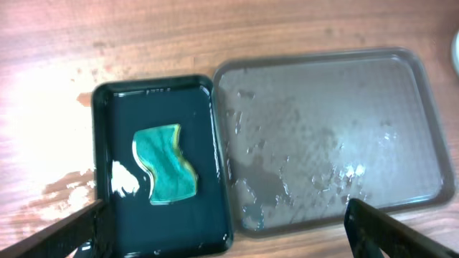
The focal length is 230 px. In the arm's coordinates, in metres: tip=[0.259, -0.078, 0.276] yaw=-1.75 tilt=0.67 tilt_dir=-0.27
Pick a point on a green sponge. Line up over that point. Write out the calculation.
Green sponge: pixel (156, 153)
Going straight down, the gripper lands at: (215, 187)
Error right in the image ≈ -0.089 m
Error up in the image ≈ 0.050 m
Image right, in the arm's axes = (cos(yaw), sin(yaw)) = (cos(-1.75), sin(-1.75)) = (-0.178, -0.984)
Image up, in the arm's axes = (-sin(yaw), cos(yaw)) = (0.984, -0.178)
Move = error right × image right + error up × image up = -0.089 × (-0.178, -0.984) + 0.050 × (0.984, -0.178) = (0.065, 0.079) m
Goal = tip + move = (0.259, -0.078) + (0.065, 0.079) = (0.324, 0.001) m
Distance to move = √(0.065² + 0.079²) = 0.102 m
Lined up before moving (within 0.02 m)? 0.102 ≥ 0.02, so no
